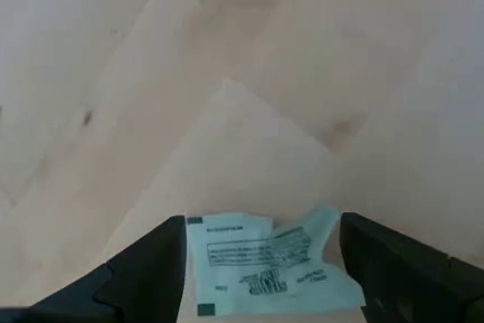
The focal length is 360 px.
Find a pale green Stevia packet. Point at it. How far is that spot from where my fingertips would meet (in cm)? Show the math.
Where the fingertips would meet: pixel (261, 225), depth: about 11.0 cm
Pale green Stevia packet: pixel (263, 274), depth: about 12.2 cm
Forward = object depth - fingertip depth = 12.2 - 11.0 = 1.2 cm
Right of the fingertips: about 0.2 cm
Down from the fingertips: about 1.9 cm
Straight-line distance = sqrt(forward^2 + right^2 + down^2) = sqrt(1.2^2 + 0.2^2 + 1.9^2) = 2.3 cm
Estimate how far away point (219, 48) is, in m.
0.133
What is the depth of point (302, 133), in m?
0.121
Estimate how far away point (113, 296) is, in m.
0.061
